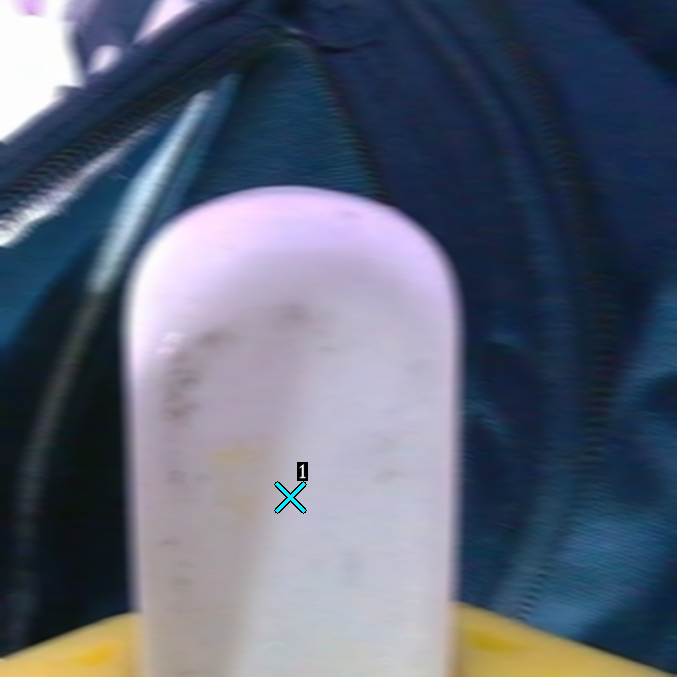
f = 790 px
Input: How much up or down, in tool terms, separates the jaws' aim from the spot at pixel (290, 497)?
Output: 32 mm up.
